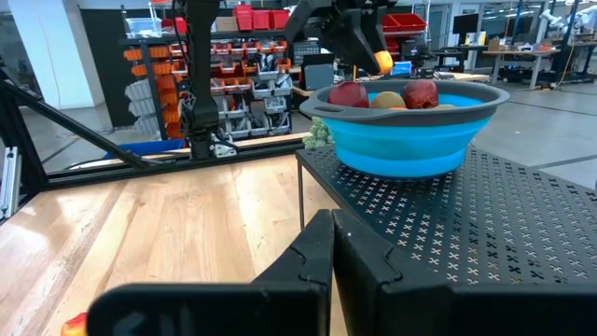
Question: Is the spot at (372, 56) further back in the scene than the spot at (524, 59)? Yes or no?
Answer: no

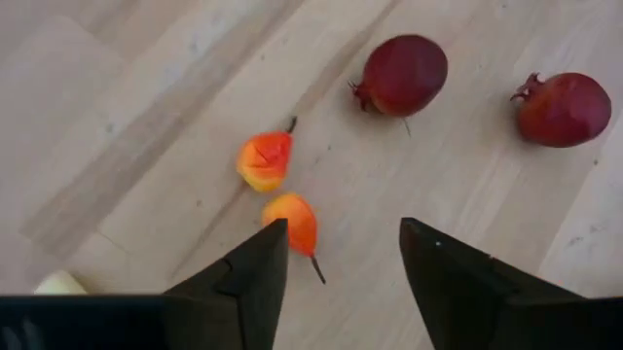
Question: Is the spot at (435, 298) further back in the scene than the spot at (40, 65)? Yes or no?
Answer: no

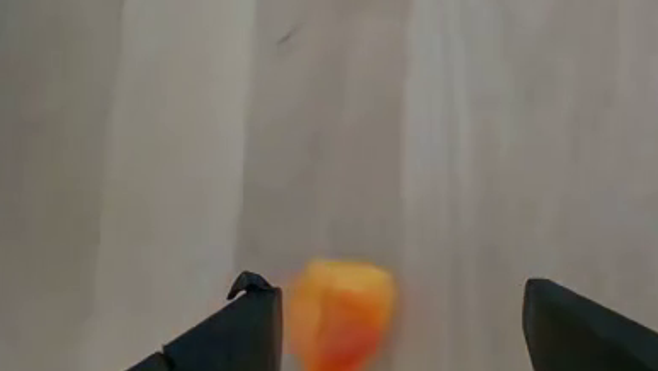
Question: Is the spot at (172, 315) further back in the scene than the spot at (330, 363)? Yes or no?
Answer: yes

